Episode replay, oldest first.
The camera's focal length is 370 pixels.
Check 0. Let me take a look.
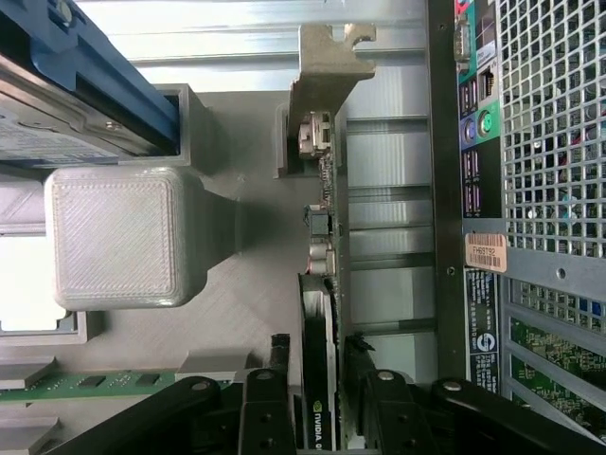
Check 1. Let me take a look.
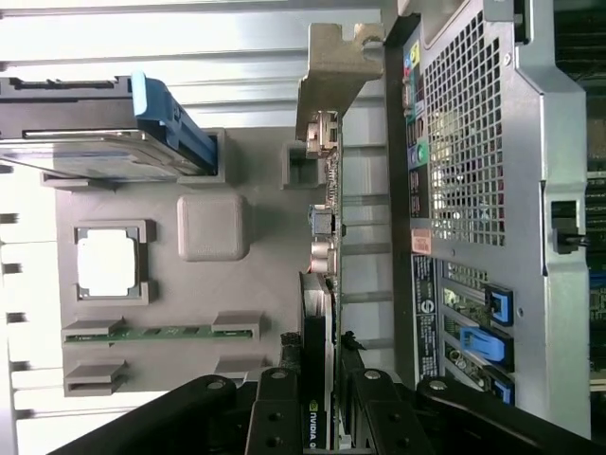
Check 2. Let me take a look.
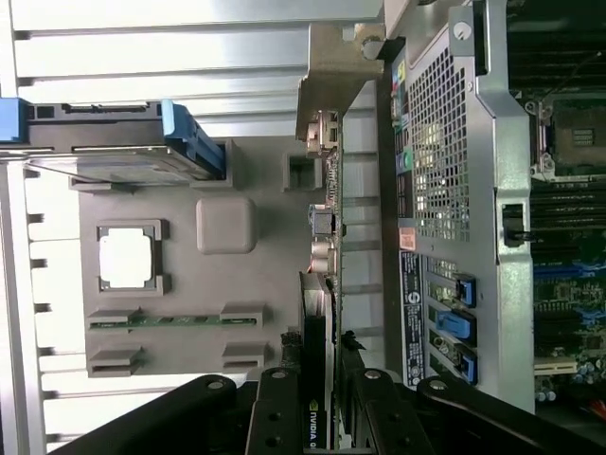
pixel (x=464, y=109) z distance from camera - 0.20 metres
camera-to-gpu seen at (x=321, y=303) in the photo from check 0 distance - 0.14 metres
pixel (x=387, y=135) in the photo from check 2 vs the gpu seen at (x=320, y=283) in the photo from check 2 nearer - the gpu seen at (x=320, y=283) in the photo from check 2
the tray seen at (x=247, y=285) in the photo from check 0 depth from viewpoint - 0.21 metres
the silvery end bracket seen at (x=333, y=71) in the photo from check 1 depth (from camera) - 0.11 metres
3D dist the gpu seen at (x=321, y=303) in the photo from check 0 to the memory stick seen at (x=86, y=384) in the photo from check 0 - 0.15 metres
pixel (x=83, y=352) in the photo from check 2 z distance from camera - 0.34 metres
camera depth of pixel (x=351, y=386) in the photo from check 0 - 0.12 metres
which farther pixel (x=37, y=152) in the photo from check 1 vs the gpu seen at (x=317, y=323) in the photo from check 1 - pixel (x=37, y=152) in the photo from check 1
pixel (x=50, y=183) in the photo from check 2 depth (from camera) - 0.33 metres
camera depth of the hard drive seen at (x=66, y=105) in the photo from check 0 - 0.10 metres
